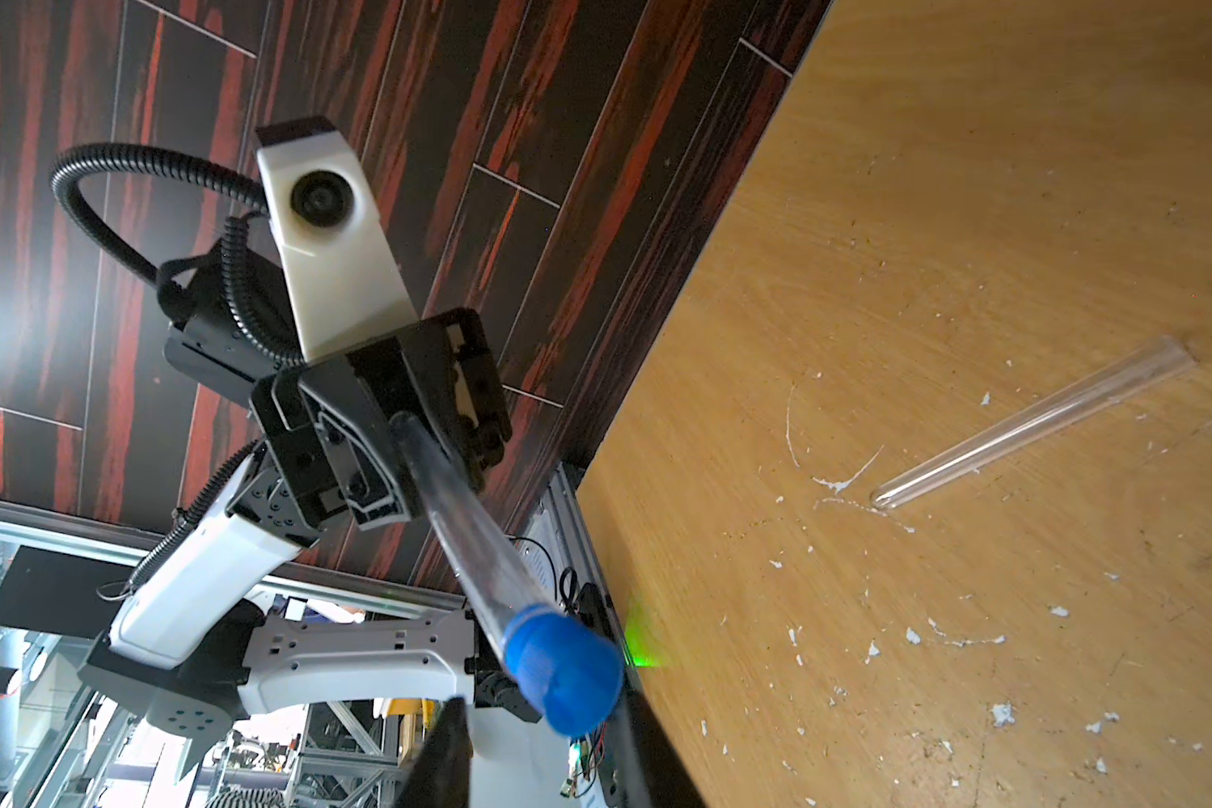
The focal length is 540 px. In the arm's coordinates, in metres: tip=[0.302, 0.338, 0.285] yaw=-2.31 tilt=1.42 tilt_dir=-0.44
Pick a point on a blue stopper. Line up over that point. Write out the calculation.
Blue stopper: at (560, 662)
Where the gripper would land: (534, 723)
Gap right in the picture ≈ 0.009 m
Gap up in the picture ≈ 0.007 m
Picture right, in the arm's axes = (cos(yaw), sin(yaw)) = (cos(-2.31), sin(-2.31)) = (-0.674, -0.739)
Picture up, in the arm's axes = (-sin(yaw), cos(yaw)) = (0.739, -0.674)
Move = gap right × picture right + gap up × picture up = 0.009 × (-0.674, -0.739) + 0.007 × (0.739, -0.674) = (-0.001, -0.011) m
Target = tip + move = (0.302, 0.338) + (-0.001, -0.011) = (0.301, 0.327) m
Distance to move = √((-0.001)² + (-0.011)²) = 0.011 m
Lined up before the move (within 0.02 m)? 0.011 < 0.02, so yes
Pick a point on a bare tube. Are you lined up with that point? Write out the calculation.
Bare tube: at (1159, 358)
Where the gripper would land: (534, 723)
Gap right in the picture ≈ 0.080 m
Gap up in the picture ≈ 0.157 m
Picture right, in the arm's axes = (cos(yaw), sin(yaw)) = (cos(-2.31), sin(-2.31)) = (-0.674, -0.739)
Picture up, in the arm's axes = (-sin(yaw), cos(yaw)) = (0.739, -0.674)
Move = gap right × picture right + gap up × picture up = 0.080 × (-0.674, -0.739) + 0.157 × (0.739, -0.674) = (0.062, -0.165) m
Target = tip + move = (0.302, 0.338) + (0.062, -0.165) = (0.364, 0.173) m
Distance to move = √(0.062² + (-0.165)²) = 0.176 m
Lined up (within 0.02 m)? 0.176 ≥ 0.02, so no
